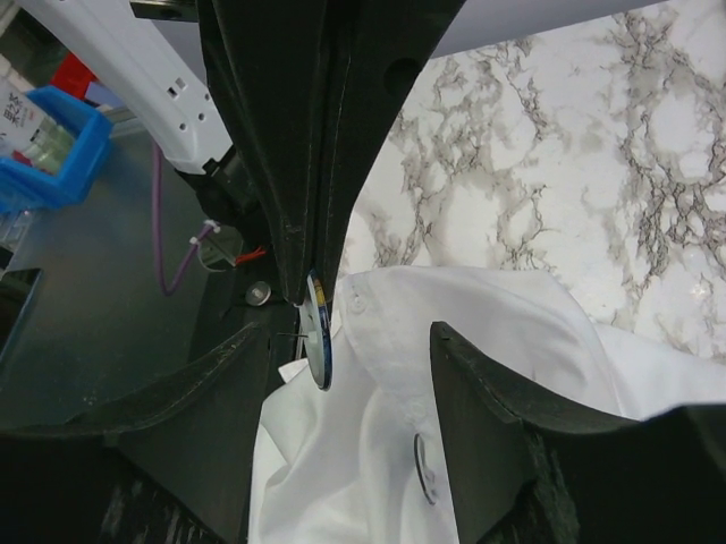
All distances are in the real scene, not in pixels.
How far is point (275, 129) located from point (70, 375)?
1.840ft

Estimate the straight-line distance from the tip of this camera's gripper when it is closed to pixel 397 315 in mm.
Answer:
118

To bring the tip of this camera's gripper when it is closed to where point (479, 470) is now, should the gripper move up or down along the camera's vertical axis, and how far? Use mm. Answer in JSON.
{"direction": "down", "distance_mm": 17}

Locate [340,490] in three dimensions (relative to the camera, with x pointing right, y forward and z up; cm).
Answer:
(-1.8, 31.2, -15.2)

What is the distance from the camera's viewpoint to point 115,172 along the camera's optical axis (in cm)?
70.2

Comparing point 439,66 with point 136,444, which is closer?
point 136,444

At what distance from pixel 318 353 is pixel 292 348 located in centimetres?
32.5

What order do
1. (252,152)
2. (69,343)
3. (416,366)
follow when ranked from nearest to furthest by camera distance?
1. (252,152)
2. (416,366)
3. (69,343)

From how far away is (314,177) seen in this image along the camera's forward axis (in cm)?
11.0

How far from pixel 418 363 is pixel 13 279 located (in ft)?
2.200

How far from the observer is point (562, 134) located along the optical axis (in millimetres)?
473

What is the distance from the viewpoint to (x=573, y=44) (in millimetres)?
531

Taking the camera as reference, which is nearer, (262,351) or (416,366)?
(262,351)

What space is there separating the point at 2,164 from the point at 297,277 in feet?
2.275

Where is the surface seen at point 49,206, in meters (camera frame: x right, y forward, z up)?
(-0.509, 0.707, 0.109)

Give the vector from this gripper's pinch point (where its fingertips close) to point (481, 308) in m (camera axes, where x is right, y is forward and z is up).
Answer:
(0.078, 0.130, -0.002)

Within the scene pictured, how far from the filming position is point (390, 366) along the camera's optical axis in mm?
265

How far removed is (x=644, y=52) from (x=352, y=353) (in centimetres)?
48.8

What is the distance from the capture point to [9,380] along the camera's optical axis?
551 millimetres

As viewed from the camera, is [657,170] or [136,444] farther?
[657,170]

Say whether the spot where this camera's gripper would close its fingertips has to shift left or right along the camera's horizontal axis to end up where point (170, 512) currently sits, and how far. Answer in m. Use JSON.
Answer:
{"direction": "left", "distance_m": 0.027}

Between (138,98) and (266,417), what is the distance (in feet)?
0.855

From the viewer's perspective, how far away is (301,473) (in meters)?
0.278

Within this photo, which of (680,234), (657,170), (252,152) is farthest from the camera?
(657,170)

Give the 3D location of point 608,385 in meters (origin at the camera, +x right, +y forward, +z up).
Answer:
(0.149, 0.272, -0.069)

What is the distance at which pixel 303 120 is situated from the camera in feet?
0.315

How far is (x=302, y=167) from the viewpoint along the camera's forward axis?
0.345 ft
